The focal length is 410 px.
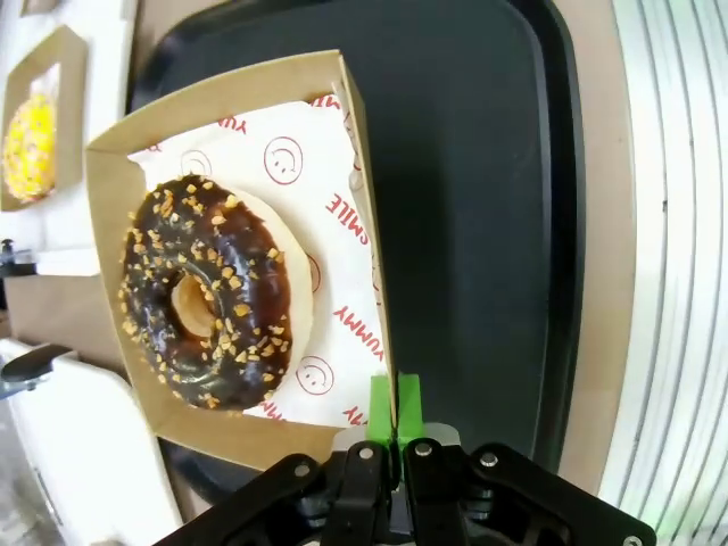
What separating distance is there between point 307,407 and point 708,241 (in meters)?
0.22

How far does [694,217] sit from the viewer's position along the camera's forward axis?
15.9 cm

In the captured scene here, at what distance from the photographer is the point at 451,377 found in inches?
8.16

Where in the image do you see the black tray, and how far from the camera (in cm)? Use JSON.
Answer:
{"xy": [478, 171], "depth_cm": 18.5}

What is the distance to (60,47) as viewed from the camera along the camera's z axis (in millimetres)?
215

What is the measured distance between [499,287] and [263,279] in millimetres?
114

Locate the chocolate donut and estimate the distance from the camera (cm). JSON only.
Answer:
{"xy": [208, 291], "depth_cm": 13.9}

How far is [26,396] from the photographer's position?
362 millimetres

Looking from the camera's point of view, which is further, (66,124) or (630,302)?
(66,124)

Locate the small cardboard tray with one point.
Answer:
[360, 146]

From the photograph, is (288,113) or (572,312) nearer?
(288,113)

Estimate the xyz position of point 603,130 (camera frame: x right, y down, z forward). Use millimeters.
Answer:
(111, -78, 164)

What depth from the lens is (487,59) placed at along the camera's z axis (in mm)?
172

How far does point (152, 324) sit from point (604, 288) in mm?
206

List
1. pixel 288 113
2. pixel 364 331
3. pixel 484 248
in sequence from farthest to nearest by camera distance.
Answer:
pixel 484 248 → pixel 364 331 → pixel 288 113

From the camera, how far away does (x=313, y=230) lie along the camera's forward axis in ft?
0.50

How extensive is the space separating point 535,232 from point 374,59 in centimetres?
11.8

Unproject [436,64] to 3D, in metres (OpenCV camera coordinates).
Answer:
(0.032, -0.113, 0.179)

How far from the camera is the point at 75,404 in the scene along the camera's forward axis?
30.9 cm

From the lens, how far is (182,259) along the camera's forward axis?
139mm
